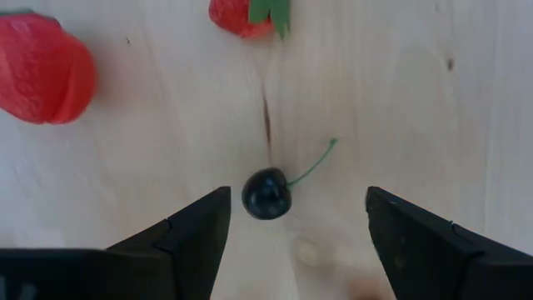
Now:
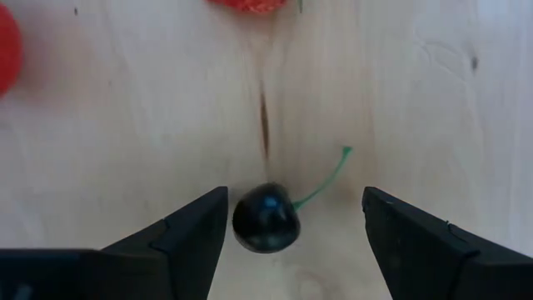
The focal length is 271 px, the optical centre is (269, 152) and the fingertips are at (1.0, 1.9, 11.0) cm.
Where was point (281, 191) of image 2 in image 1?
[277, 174]
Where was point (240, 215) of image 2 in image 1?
[246, 193]
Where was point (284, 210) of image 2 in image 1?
[278, 189]
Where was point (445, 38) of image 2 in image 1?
[422, 43]
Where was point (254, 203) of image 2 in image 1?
[257, 184]
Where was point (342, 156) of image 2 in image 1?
[330, 145]
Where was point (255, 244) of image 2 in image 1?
[258, 213]
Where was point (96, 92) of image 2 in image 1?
[146, 101]
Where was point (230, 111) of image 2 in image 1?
[240, 112]
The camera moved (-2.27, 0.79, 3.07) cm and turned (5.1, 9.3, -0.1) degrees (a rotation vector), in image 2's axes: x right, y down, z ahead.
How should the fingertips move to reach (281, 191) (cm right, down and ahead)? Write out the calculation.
In image 1: (277, 174)
Lens distortion: small
With the camera's turn undone = (277, 174) rotated by (-5.1, -9.3, 0.1) degrees = (233, 199)
Parallax in x = 233 − 281 = -48 px
Pixels from centre = 233 − 269 = -36 px
Depth = (focal length × move right − pixels from centre × move ahead) / parallax = (271 × (-2.27) − (-36) × 3.07) / (-48) = (-615.17 − (-110.52)) / (-48) = -504.65 / (-48) = 10.5 cm
Right of the camera = (x − centre x) × depth / focal length = (281 − 269) × 10.5 / 271 = 0.5 cm
Down from the camera = (y − centre y) × depth / focal length = (191 − 152) × 10.5 / 271 = 1.5 cm
From the fingertips = (right, down, depth) − fingertips = (0.5, 1.5, 10.5) − (1.0, 1.9, 11.0) = (-0.5, -0.4, -0.5) cm
Between the fingers? yes
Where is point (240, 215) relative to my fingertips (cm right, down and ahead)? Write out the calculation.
In image 1: (246, 193)
Lens distortion: small
With the camera's turn undone = (246, 193) rotated by (-5.1, -9.3, 0.1) degrees = (200, 220)
Parallax in x = 200 − 240 = -40 px
Pixels from centre = 200 − 269 = -69 px
Depth = (focal length × move right − pixels from centre × move ahead) / parallax = (271 × (-2.27) − (-69) × 3.07) / (-40) = (-615.17 − (-211.83)) / (-40) = -403.34 / (-40) = 10.1 cm
Right of the camera = (x − centre x) × depth / focal length = (240 − 269) × 10.1 / 271 = -1.1 cm
Down from the camera = (y − centre y) × depth / focal length = (215 − 152) × 10.1 / 271 = 2.3 cm
From the fingertips = (right, down, depth) − fingertips = (-1.1, 2.3, 10.1) − (1.0, 1.9, 11.0) = (-2.1, 0.4, -0.9) cm
Between the fingers? maybe
